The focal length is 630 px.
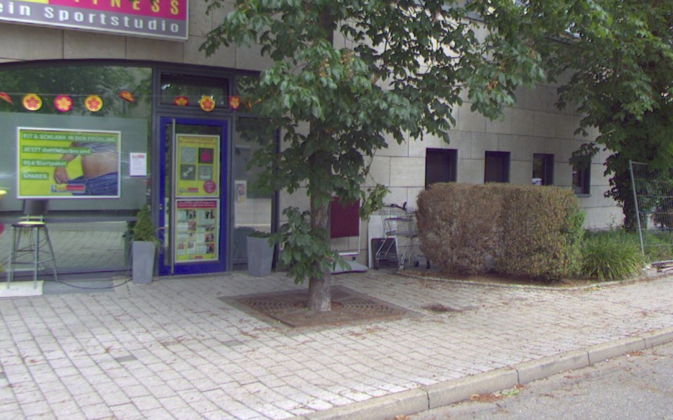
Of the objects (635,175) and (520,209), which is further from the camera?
(635,175)

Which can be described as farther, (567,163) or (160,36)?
(567,163)

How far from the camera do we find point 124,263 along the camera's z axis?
8.78 metres

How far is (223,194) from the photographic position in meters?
9.31

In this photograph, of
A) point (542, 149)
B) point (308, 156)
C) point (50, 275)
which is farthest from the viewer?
point (542, 149)

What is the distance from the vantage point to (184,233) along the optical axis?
9.10m

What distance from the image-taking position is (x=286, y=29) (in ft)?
17.4

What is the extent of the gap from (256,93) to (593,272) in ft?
22.0

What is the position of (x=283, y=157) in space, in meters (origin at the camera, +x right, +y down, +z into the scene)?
(-0.59, -0.57, 7.05)

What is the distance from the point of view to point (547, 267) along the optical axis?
29.7ft

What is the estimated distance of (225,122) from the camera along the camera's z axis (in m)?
9.21

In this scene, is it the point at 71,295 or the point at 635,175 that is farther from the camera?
the point at 635,175

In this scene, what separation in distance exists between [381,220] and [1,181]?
5514 mm

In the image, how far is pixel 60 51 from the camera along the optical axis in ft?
26.5

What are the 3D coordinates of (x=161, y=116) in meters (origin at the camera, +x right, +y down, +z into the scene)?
(-2.41, -1.24, 8.77)

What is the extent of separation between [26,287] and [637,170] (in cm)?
1045

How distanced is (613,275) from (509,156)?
3.33m

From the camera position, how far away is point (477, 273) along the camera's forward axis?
9536 mm

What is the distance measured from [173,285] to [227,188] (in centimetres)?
173

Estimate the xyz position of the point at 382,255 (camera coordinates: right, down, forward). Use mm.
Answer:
(762, 716, 10205)

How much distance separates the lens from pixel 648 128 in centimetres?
1093

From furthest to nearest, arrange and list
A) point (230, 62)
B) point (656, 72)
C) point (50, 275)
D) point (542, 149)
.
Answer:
point (542, 149)
point (656, 72)
point (230, 62)
point (50, 275)

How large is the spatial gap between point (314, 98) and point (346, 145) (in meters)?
2.44
